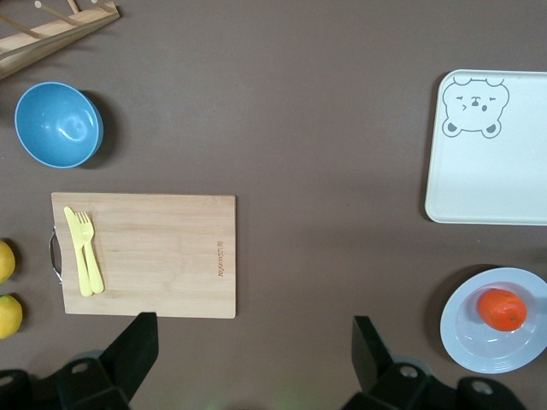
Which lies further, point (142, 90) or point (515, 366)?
point (515, 366)

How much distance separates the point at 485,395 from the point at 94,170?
64.4 centimetres

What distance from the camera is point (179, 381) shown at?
2.224 ft

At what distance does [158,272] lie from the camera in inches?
24.35

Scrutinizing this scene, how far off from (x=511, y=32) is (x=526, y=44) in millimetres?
34

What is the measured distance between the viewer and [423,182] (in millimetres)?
601

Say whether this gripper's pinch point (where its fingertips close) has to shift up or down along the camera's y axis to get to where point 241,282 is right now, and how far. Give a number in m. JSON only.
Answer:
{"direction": "down", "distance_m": 0.079}

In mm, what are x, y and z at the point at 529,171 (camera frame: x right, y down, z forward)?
(459, -68, 594)

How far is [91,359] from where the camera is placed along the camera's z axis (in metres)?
0.108

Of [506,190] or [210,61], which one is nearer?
[210,61]

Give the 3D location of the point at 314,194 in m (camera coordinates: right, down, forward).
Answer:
(0.069, -0.026, 0.604)

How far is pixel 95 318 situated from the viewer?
0.649m

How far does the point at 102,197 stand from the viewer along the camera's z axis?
1.937ft

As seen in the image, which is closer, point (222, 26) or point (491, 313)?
point (222, 26)

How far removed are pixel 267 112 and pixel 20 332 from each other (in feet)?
2.139

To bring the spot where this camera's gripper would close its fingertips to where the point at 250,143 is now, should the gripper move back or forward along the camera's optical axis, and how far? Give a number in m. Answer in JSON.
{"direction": "forward", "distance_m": 0.421}

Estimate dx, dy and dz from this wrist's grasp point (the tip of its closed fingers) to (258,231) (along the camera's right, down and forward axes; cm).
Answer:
(-2.2, -2.1, 45.2)

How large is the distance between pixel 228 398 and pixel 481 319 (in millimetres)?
537

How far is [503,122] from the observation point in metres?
0.578

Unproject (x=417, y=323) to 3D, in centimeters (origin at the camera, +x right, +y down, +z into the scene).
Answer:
(28.1, 22.9, 65.6)

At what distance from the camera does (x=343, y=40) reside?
1.812ft

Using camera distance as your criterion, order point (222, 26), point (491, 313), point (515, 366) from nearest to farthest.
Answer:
point (222, 26) → point (491, 313) → point (515, 366)

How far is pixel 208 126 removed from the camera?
57.9cm

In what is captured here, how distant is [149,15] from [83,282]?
48.7 centimetres

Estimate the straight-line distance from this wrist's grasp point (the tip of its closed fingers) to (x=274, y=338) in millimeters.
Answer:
533

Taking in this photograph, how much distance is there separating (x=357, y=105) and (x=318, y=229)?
9.08 inches

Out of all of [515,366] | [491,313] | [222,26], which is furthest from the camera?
[515,366]
